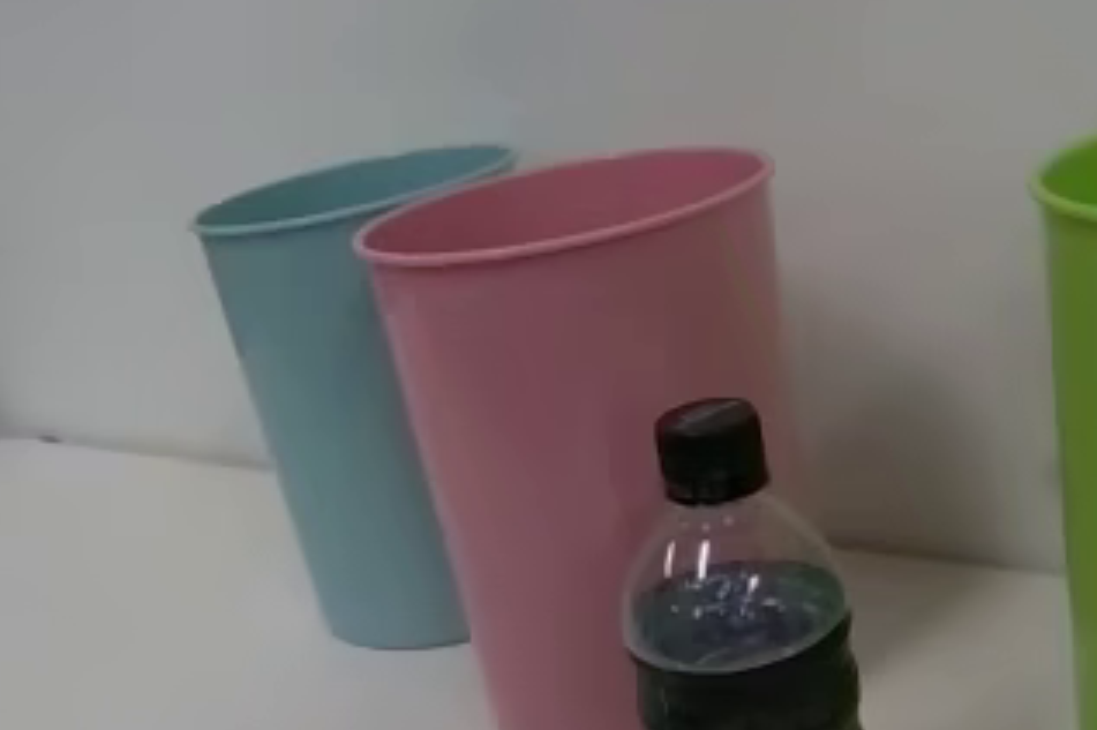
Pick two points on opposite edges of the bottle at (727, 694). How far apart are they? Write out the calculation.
Physical size ≈ 6.6 cm
Endpoints: (637, 708), (856, 676)
Size in pixels = √((856 - 637)² + (708 - 676)²) = 221 px
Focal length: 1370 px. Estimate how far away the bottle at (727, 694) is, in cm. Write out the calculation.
Depth = focal length × physical size / size in pixels = 1370 × 6.6 / 221 = 40.9 cm
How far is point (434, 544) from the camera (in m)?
0.651
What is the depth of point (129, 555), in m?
0.879
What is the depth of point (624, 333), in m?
0.463
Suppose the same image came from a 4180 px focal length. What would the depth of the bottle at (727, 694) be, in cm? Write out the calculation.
Depth = focal length × physical size / size in pixels = 4180 × 6.6 / 221 = 124.8 cm
